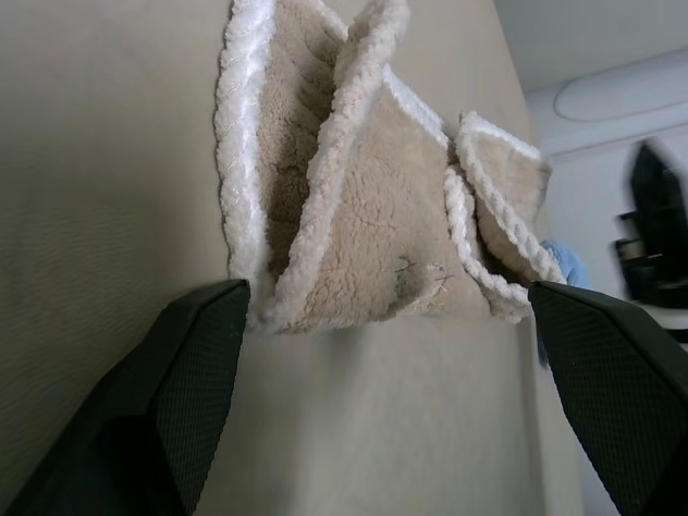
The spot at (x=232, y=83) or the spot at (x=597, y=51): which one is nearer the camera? It's the spot at (x=232, y=83).
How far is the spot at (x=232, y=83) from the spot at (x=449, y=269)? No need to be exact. My estimate is 11 cm.
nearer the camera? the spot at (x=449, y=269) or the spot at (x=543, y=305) Pretty sure it's the spot at (x=543, y=305).
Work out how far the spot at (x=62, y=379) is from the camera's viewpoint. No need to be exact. Around 7 cm.
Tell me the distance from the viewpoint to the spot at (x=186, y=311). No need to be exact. Its depth is about 7 cm.
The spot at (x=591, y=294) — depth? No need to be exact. 9 cm, roughly.
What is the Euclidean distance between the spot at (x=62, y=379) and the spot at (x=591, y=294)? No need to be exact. I get 10 cm.
